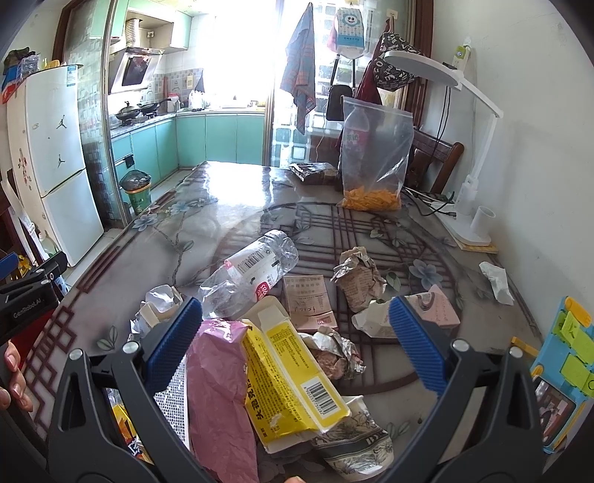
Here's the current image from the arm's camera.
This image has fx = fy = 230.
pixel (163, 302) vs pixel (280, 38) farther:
pixel (280, 38)
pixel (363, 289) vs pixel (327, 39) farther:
pixel (327, 39)
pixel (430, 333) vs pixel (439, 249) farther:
pixel (439, 249)
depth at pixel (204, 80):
243.2 centimeters
